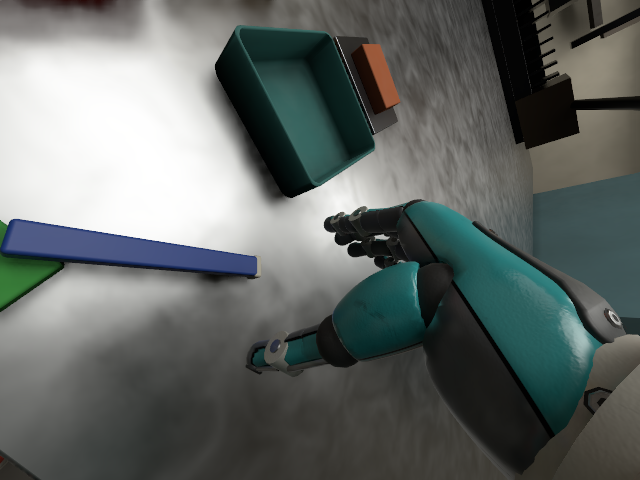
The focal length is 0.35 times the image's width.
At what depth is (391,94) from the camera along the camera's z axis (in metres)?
0.375

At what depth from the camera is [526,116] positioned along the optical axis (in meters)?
1.663

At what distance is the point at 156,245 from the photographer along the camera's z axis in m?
0.142

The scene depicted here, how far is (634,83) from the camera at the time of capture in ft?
7.894

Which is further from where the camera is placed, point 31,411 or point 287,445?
point 287,445

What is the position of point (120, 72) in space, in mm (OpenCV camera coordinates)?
(-132, -111, 159)

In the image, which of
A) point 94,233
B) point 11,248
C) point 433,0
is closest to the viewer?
point 11,248

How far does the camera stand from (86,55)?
0.148 meters

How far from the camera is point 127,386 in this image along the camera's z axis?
14.1cm

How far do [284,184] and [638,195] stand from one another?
257.8cm

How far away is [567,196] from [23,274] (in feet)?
9.404

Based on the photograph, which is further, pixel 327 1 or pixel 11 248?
pixel 327 1

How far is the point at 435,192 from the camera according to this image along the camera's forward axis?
0.525 meters

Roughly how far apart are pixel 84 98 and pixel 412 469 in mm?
511

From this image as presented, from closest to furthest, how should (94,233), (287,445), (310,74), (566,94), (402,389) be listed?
(94,233) < (287,445) < (310,74) < (402,389) < (566,94)

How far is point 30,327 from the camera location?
0.119 meters

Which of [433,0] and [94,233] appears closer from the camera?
[94,233]

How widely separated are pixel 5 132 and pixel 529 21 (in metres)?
2.390

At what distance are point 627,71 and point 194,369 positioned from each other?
4.238m

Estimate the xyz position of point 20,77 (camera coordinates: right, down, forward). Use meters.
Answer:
(-0.160, -0.087, 0.128)

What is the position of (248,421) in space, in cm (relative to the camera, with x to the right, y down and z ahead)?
(-5.5, 14.0, 18.6)

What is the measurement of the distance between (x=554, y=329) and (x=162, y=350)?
0.622 feet

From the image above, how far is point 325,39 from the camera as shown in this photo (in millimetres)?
255
